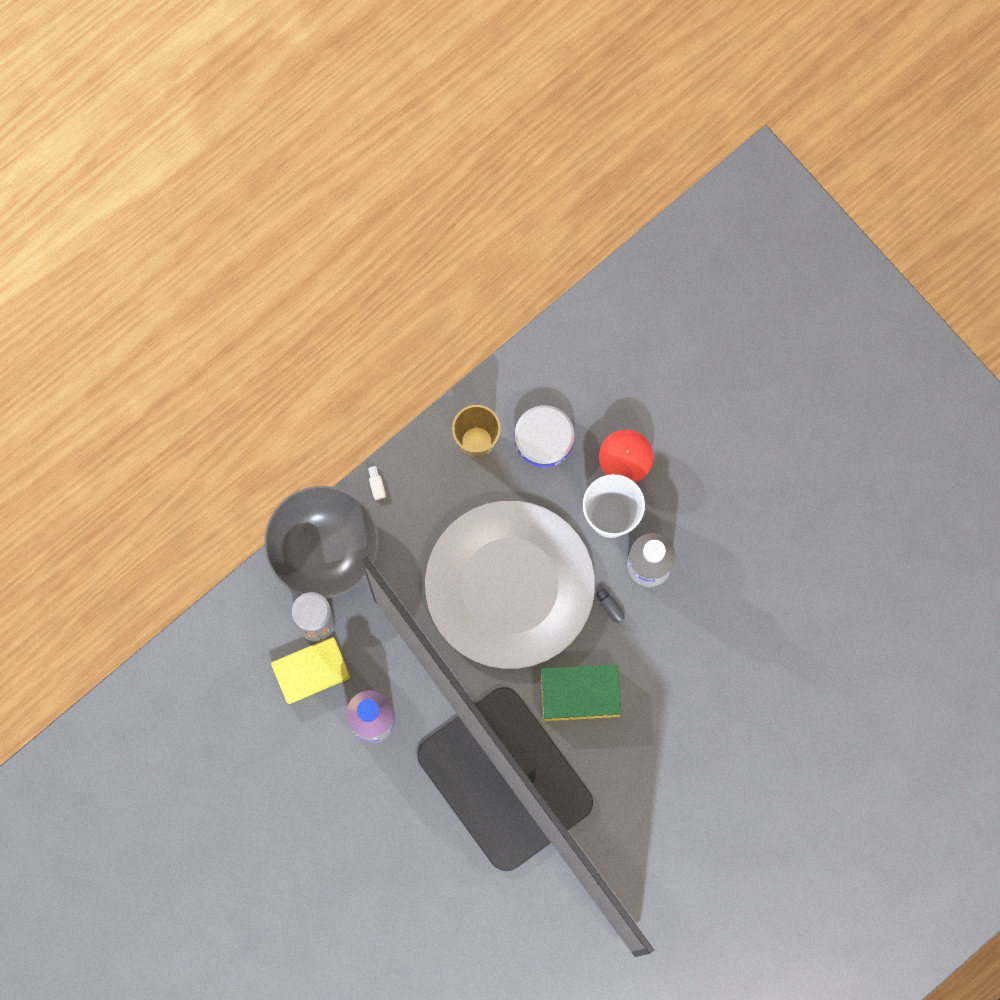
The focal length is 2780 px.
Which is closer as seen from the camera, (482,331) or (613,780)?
(613,780)

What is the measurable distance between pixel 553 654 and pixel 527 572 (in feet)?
0.41

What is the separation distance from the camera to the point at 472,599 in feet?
12.93

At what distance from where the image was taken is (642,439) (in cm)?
392.6

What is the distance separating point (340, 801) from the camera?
389.7 centimetres

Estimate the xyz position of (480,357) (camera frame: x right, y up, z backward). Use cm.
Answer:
(-3.5, 25.4, -494.0)

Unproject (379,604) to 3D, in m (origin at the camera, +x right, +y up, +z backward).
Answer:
(-0.165, -0.143, -3.801)

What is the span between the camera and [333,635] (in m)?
3.94

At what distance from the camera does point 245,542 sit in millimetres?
4882

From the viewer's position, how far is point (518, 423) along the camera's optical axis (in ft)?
12.98

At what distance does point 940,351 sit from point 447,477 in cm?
73.5

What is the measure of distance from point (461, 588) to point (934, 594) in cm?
67.3

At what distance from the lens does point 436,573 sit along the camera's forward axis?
3.94 metres

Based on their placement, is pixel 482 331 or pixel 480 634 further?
pixel 482 331

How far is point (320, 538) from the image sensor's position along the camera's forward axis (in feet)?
12.98

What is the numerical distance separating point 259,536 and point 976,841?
1.53 metres

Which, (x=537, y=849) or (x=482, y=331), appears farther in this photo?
(x=482, y=331)
